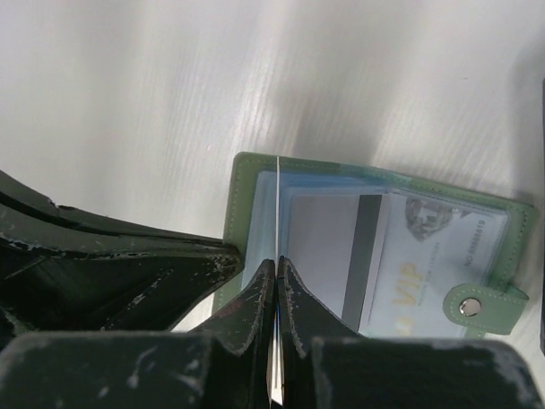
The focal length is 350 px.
**Should the hand be moved left or right to match up with the sage-green card holder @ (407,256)?**
Right.

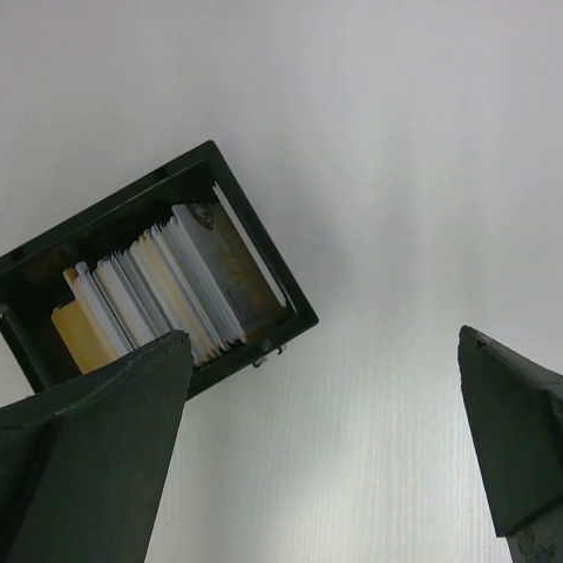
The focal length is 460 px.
**Should the hand be moved left or right to match up with the black box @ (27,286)?**
Left.

